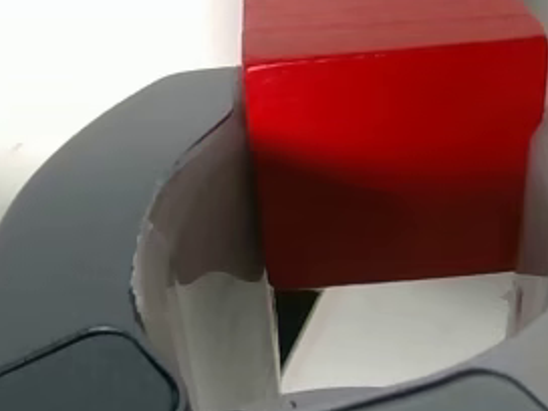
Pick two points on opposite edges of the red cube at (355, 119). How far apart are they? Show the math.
Real size ~ 3.9 cm
Edges: (246, 128), (545, 104)
Apparent size = sqrt((545 - 246)**2 + (128 - 104)**2) = 300 px
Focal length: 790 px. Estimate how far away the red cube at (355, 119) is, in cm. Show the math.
Distance = focal length * real size / apparent size = 790 * 3.9 / 300 = 10.3 cm
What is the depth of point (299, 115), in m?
0.103
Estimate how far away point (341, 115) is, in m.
0.103
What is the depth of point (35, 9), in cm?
23.8
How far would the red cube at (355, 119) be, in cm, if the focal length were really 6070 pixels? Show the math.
Distance = focal length * real size / apparent size = 6070 * 3.9 / 300 = 78.9 cm
